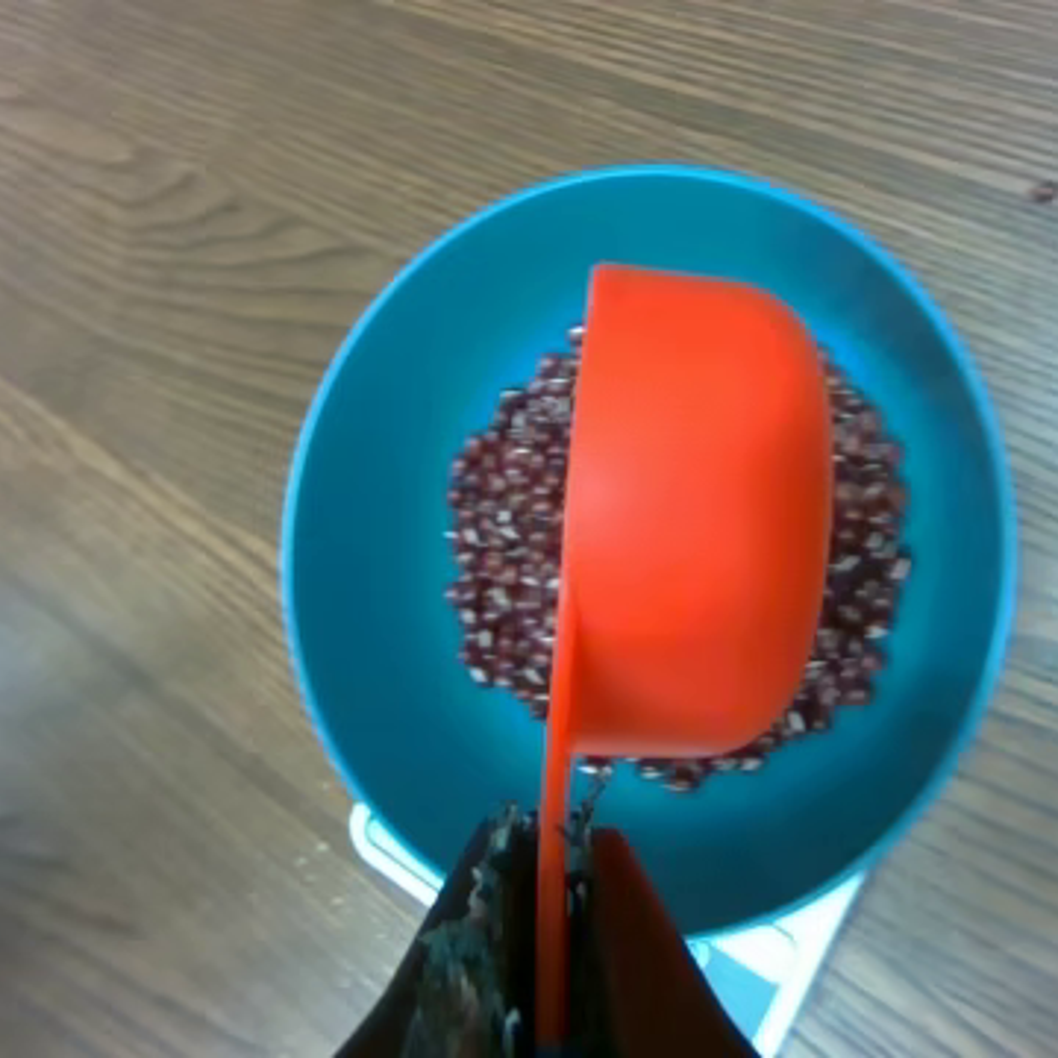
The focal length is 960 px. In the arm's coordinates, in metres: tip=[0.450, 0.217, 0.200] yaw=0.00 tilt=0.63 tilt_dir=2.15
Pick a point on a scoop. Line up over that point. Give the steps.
Scoop: at (695, 515)
Where the gripper would land: (805, 716)
Offset right in the picture ≈ 0.012 m (measured parallel to the ground, though from here the point appears left of the landing spot)
Offset up in the picture ≈ 0.036 m
Picture right, in the arm's axes = (cos(yaw), sin(yaw)) = (cos(0.00), sin(0.00)) = (1.000, 0.000)
Picture up, in the arm's axes = (-sin(yaw), cos(yaw)) = (0.000, 1.000)
Move = offset right × picture right + offset up × picture up = 0.012 × (1.000, 0.000) + 0.036 × (0.000, 1.000) = (0.012, 0.036) m
Goal = tip + move = (0.450, 0.217) + (0.012, 0.036) = (0.462, 0.253) m
Length of the move = √(0.012² + 0.036²) = 0.038 m
Lined up before the move (within 0.02 m)? 0.038 ≥ 0.02, so no
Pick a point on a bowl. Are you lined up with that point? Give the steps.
Bowl: at (747, 841)
Where the gripper would land: (805, 716)
Offset right in the picture ≈ -0.010 m
Offset up in the picture ≈ -0.027 m
Picture right, in the arm's axes = (cos(yaw), sin(yaw)) = (cos(0.00), sin(0.00)) = (1.000, 0.000)
Picture up, in the arm's axes = (-sin(yaw), cos(yaw)) = (0.000, 1.000)
Move = offset right × picture right + offset up × picture up = -0.010 × (1.000, 0.000) + (-0.027) × (0.000, 1.000) = (-0.010, -0.027) m
Goal = tip + move = (0.450, 0.217) + (-0.010, -0.027) = (0.440, 0.190) m
Length of the move = √((-0.010)² + (-0.027)²) = 0.029 m
Lined up (within 0.02 m)? 0.029 ≥ 0.02, so no
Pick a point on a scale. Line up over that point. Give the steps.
Scale: at (762, 959)
Where the gripper would land: (805, 716)
Offset right in the picture ≈ -0.016 m
Offset up in the picture ≈ -0.070 m
Picture right, in the arm's axes = (cos(yaw), sin(yaw)) = (cos(0.00), sin(0.00)) = (1.000, 0.000)
Picture up, in the arm's axes = (-sin(yaw), cos(yaw)) = (0.000, 1.000)
Move = offset right × picture right + offset up × picture up = -0.016 × (1.000, 0.000) + (-0.070) × (0.000, 1.000) = (-0.016, -0.070) m
Goal = tip + move = (0.450, 0.217) + (-0.016, -0.070) = (0.434, 0.147) m
Length of the move = √((-0.016)² + (-0.070)²) = 0.072 m
Lined up before the move (within 0.02 m)? 0.072 ≥ 0.02, so no
